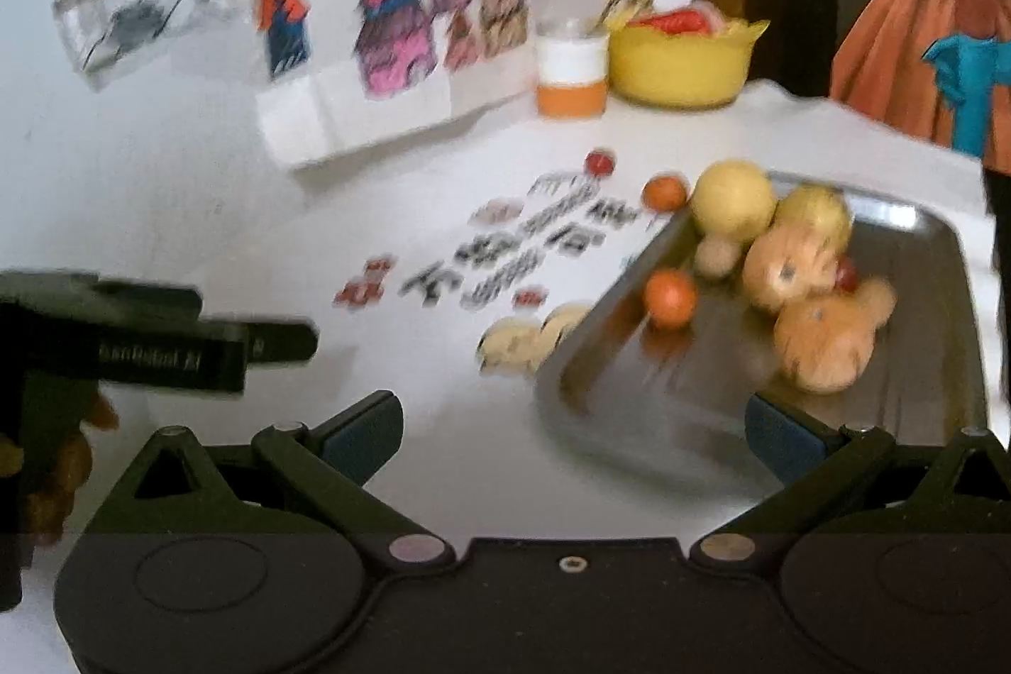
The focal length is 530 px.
Judging by depth from the camera, is the yellow bowl at (x=656, y=68) closer or farther than the small orange at (x=672, y=295)? Answer in JSON. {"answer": "farther"}
The metal tray at (x=648, y=401) doesn't move. Which direction in the frame, up or down, does the small orange at (x=672, y=295) have to travel to reach it? Answer in JSON. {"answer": "down"}
To get to the metal tray at (x=648, y=401), what vertical direction in the photo does the yellow bowl at (x=656, y=68) need to move in? Answer in JSON. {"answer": "down"}
Does sliding the yellow bowl at (x=656, y=68) across to the metal tray at (x=648, y=401) bring it closer to the camera or take it farther from the camera? Answer in JSON. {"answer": "closer"}
Which way must the small orange at (x=672, y=295) move to be centred horizontally in the photo, right or left? Answer in JSON. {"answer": "left"}
Is the small orange at (x=672, y=295) narrow enough to fit between fingers that open to 10 mm? Answer in JSON. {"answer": false}
